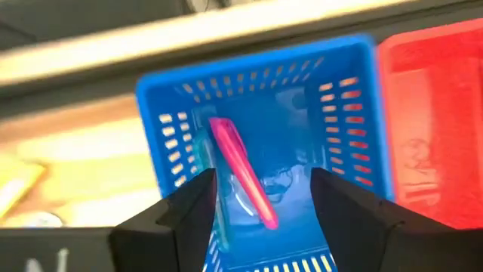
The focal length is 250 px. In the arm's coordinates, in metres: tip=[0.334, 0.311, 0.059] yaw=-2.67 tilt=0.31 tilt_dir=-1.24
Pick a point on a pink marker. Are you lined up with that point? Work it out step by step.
Pink marker: pixel (243, 172)
Going straight down, the gripper lands at: (254, 161)
Offset right in the picture ≈ -0.008 m
Offset up in the picture ≈ -0.006 m
Picture right, in the arm's axes = (cos(yaw), sin(yaw)) = (cos(-2.67), sin(-2.67)) = (-0.891, -0.454)
Picture up, in the arm's axes = (-sin(yaw), cos(yaw)) = (0.454, -0.891)
Move = offset right × picture right + offset up × picture up = -0.008 × (-0.891, -0.454) + (-0.006) × (0.454, -0.891) = (0.004, 0.009) m
Target = tip + move = (0.334, 0.311) + (0.004, 0.009) = (0.338, 0.320) m
Distance to move = √(0.004² + 0.009²) = 0.010 m
Lined up (within 0.02 m)? 0.010 < 0.02, so yes
